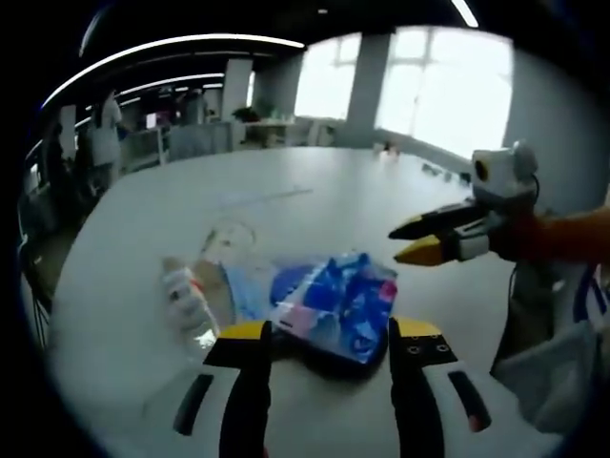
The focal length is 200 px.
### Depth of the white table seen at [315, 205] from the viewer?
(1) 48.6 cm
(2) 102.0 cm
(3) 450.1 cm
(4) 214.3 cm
(1)

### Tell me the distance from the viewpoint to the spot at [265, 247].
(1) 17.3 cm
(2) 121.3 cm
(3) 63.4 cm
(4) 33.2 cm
(4)

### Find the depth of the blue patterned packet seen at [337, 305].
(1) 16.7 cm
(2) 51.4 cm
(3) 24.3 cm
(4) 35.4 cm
(1)

